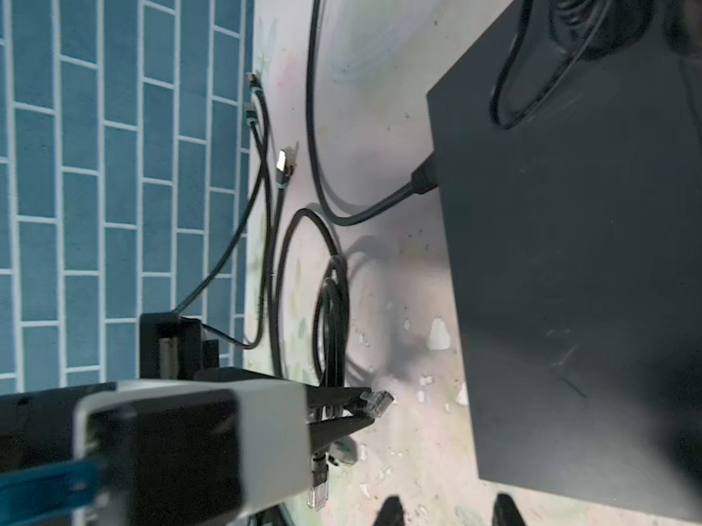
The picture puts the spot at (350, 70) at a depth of 32.1 centimeters.
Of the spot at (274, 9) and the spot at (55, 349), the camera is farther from the spot at (55, 349).
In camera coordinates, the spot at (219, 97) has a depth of 67.0 centimeters.
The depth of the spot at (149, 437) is 8.8 centimeters.
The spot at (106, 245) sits 63.4 centimeters from the camera.
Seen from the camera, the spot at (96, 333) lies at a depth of 64.1 centimeters.
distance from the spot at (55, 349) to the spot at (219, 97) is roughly 39.3 centimeters
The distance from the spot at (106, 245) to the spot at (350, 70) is 46.4 centimeters.
